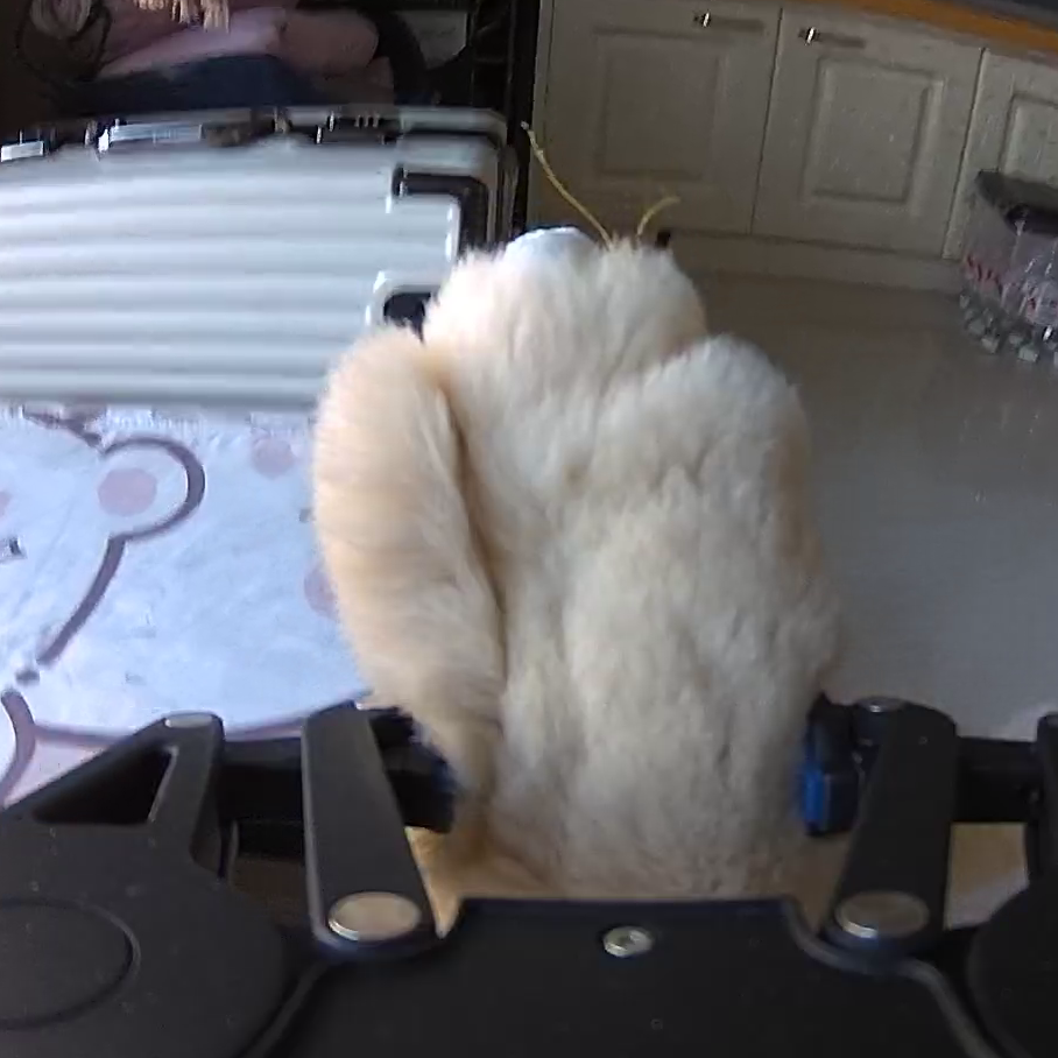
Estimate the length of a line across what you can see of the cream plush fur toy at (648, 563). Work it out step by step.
True size ~ 6.2 cm
Opposite edges: (338, 611), (819, 537)
Size in pixels = sqrt((819 - 338)**2 + (611 - 537)**2) = 487 px
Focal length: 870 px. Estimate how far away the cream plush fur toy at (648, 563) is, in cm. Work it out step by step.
Distance from the camera = focal length * true size / size in pixels = 870 * 6.2 / 487 = 11.1 cm
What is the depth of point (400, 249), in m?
0.525
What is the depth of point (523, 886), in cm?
9.5
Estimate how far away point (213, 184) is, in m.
0.490
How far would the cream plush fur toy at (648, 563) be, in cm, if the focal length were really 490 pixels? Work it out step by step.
Distance from the camera = focal length * true size / size in pixels = 490 * 6.2 / 487 = 6.2 cm
